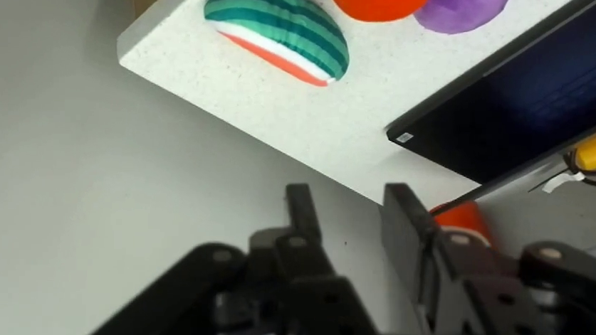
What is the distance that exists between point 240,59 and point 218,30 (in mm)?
65

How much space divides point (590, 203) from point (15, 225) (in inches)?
24.84

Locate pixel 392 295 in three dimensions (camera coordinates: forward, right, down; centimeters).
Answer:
(72.3, 12.6, 17.2)

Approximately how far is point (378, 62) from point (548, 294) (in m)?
0.361

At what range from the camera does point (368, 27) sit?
16.70 inches

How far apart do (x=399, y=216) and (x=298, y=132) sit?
0.374 m

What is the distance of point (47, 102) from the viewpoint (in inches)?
17.48

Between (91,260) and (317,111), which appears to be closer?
(91,260)

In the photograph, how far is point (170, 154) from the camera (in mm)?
538

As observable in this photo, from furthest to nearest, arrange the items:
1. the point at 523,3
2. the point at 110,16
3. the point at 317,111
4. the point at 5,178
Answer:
the point at 110,16
the point at 317,111
the point at 523,3
the point at 5,178

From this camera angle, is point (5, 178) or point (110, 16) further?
point (110, 16)

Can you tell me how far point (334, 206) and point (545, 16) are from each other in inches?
14.35

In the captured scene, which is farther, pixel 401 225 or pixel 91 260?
pixel 91 260

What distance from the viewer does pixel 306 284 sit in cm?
10.4

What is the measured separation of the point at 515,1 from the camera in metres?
0.432

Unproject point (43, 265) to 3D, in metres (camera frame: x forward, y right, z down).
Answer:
(0.369, -0.186, 0.072)

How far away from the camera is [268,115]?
500 mm

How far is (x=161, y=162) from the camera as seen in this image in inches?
20.56

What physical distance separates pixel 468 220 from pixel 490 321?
0.648 meters

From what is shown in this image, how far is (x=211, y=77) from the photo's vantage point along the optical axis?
440 millimetres

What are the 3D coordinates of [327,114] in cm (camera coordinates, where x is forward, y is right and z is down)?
(51.3, 2.8, -5.2)

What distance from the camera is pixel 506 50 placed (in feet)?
1.546

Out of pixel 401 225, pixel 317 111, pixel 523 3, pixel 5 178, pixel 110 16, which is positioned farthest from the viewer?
pixel 110 16
